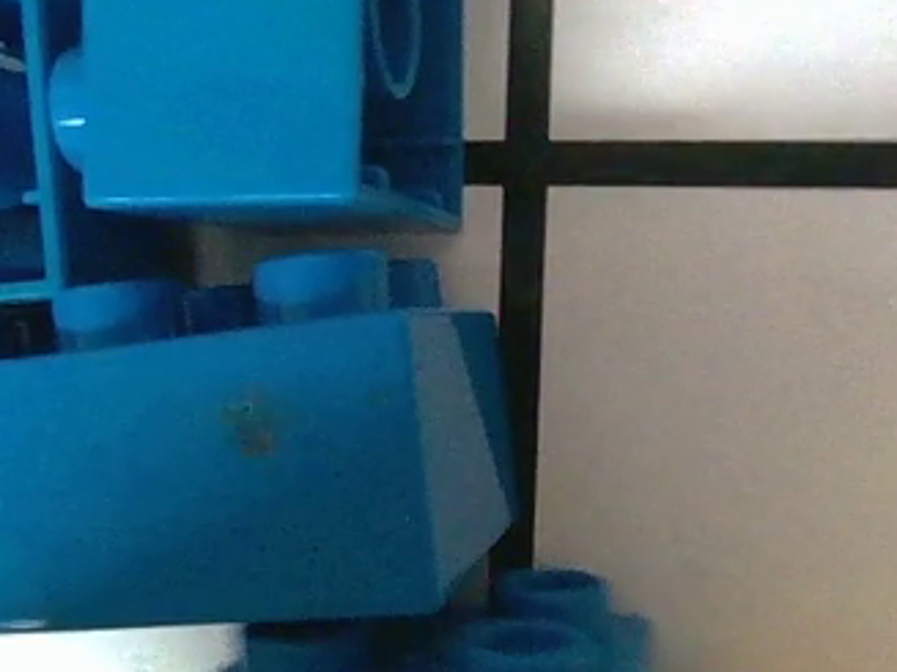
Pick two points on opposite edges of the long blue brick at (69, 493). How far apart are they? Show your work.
Physical size ~ 2.3 cm
Endpoints: (58, 304), (78, 627)
Apparent size = sqrt((78 - 58)**2 + (627 - 304)**2) = 324 px
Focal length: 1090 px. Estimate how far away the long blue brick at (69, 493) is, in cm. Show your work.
Distance from the camera = focal length * physical size / apparent size = 1090 * 2.3 / 324 = 7.7 cm
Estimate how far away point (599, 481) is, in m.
0.095
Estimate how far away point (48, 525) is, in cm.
7.4
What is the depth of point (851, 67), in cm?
8.8
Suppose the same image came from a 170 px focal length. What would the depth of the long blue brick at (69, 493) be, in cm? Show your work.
Distance from the camera = focal length * physical size / apparent size = 170 * 2.3 / 324 = 1.2 cm
